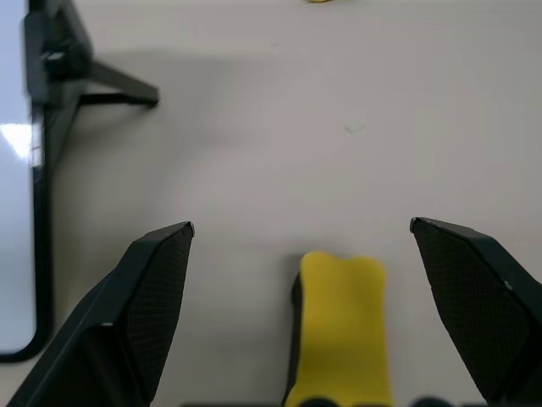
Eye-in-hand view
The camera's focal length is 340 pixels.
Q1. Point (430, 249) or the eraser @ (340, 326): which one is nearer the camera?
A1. point (430, 249)

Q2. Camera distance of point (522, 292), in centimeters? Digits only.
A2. 6.2

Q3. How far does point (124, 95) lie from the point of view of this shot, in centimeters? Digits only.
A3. 18.9

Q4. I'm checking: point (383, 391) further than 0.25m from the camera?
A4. No

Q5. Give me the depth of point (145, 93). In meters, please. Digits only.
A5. 0.174

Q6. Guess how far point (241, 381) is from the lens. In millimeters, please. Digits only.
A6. 120

